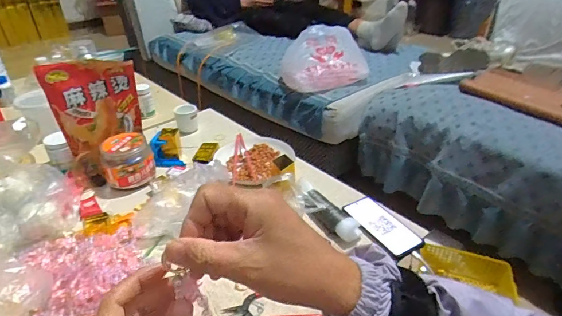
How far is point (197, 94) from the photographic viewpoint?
196.3 centimetres

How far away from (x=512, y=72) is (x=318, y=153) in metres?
0.753

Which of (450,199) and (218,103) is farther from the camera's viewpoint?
(218,103)

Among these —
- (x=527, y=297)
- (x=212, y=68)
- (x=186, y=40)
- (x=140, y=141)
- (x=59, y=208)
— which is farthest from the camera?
(x=186, y=40)

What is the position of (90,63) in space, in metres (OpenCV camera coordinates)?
(-0.421, -0.209, 0.809)

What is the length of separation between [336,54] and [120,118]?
86.2 centimetres

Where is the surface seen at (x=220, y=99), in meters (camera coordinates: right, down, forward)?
(-0.303, -0.295, 1.838)

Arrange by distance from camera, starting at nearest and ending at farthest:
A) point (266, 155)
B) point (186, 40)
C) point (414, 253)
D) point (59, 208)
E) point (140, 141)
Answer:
point (414, 253), point (59, 208), point (140, 141), point (266, 155), point (186, 40)

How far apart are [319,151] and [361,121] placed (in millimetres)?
207

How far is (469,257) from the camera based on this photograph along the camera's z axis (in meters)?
1.181

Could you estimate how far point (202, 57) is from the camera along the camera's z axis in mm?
1852

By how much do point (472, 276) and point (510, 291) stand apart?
114 millimetres

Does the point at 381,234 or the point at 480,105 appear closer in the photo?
the point at 381,234

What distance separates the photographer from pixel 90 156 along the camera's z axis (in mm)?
852

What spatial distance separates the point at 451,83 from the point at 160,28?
68.64 inches

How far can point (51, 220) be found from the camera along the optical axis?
69.2cm

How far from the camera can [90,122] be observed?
836mm

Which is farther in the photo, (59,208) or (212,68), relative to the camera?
(212,68)

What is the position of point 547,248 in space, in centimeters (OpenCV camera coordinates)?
(75.3, 25.5, 103.7)

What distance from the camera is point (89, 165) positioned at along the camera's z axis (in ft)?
2.785

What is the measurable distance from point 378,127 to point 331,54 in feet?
1.124

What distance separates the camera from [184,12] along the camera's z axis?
220.4 centimetres

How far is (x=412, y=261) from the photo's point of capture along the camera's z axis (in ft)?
2.134
